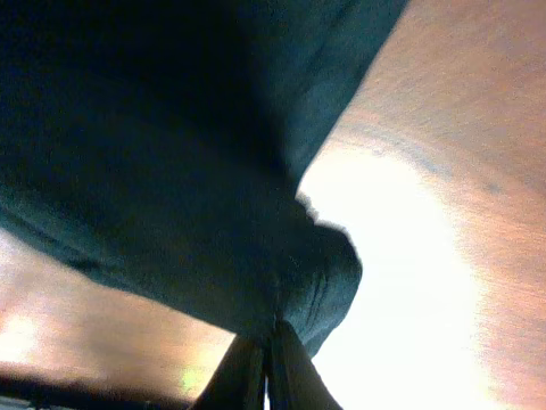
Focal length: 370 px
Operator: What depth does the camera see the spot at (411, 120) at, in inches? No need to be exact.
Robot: 10 inches
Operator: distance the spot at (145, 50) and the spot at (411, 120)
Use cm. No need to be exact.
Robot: 18 centimeters
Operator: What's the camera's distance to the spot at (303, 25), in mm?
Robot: 221 millimeters
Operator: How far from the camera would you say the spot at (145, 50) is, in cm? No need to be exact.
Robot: 22 centimeters
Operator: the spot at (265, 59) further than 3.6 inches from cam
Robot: yep
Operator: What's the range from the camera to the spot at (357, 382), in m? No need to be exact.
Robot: 0.37 meters
